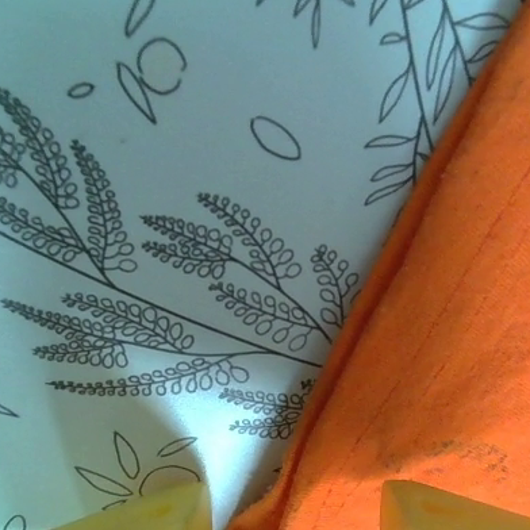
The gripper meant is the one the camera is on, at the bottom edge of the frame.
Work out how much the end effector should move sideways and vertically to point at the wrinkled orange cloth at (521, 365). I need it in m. Right: 0.040 m, up: 0.022 m.
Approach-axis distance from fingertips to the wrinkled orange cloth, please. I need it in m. Roughly 0.012 m.
